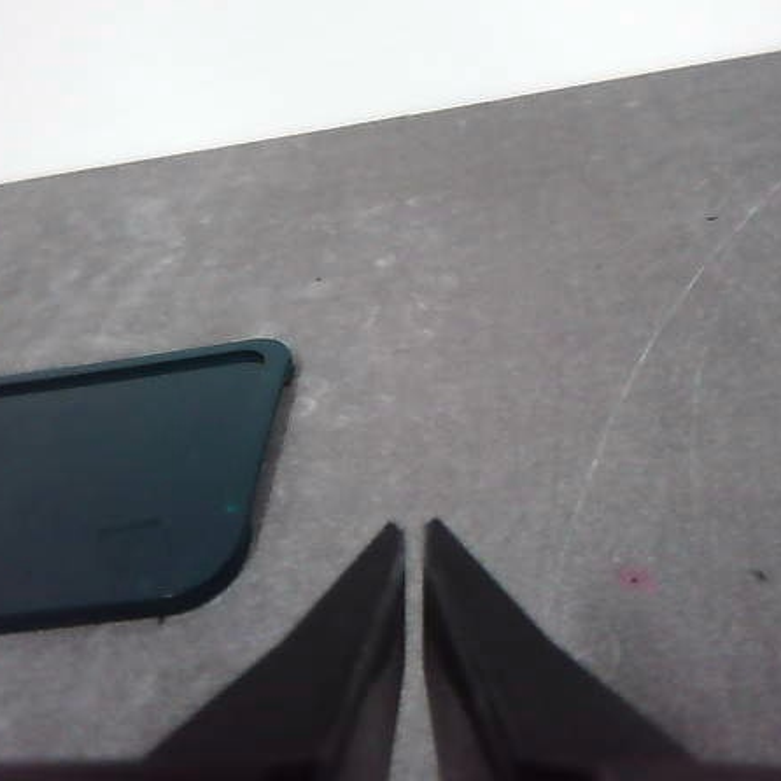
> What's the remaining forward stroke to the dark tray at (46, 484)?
19.3cm
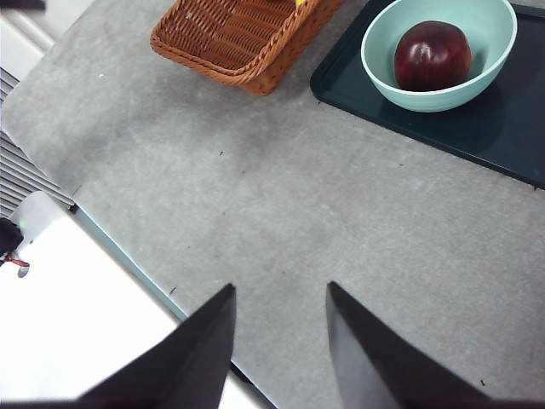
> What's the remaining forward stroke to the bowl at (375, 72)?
26.2cm
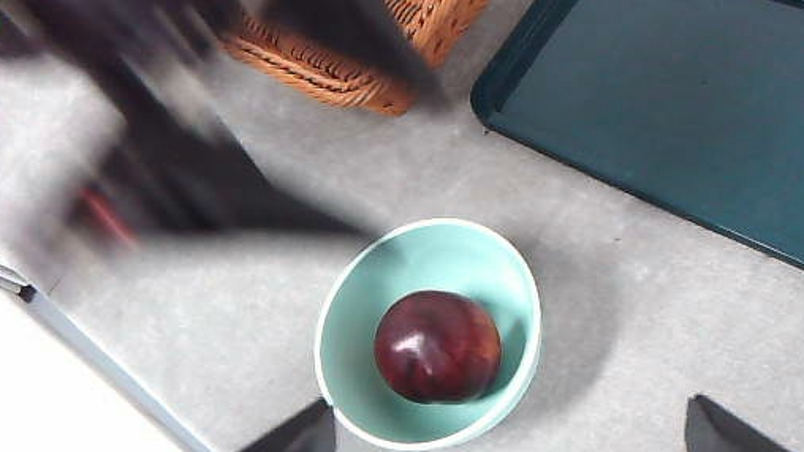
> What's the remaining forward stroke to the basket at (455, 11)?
38.8cm
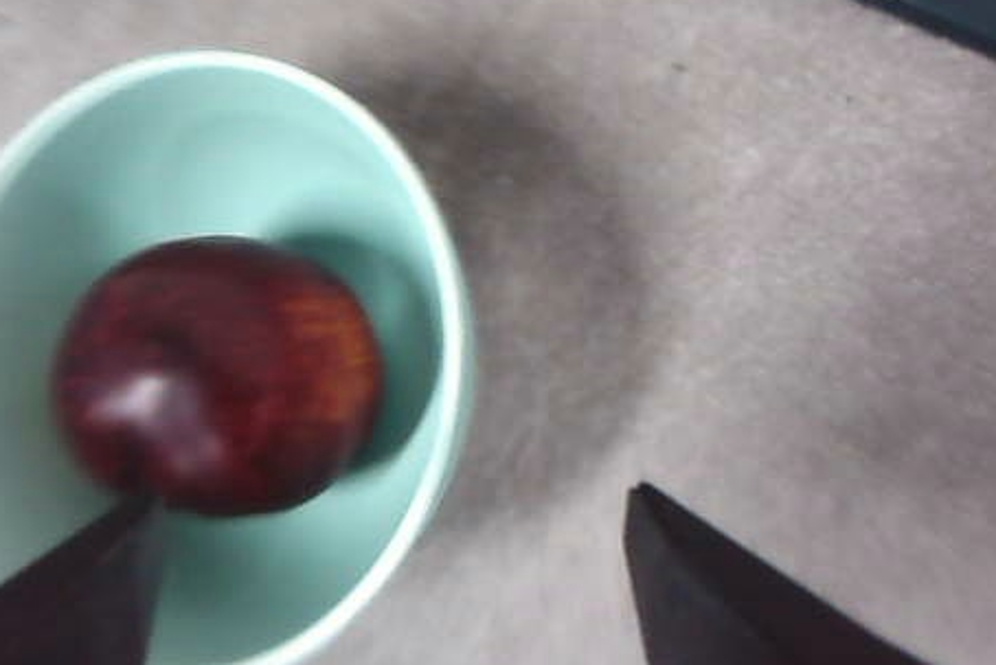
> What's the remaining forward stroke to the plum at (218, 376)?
6.0cm
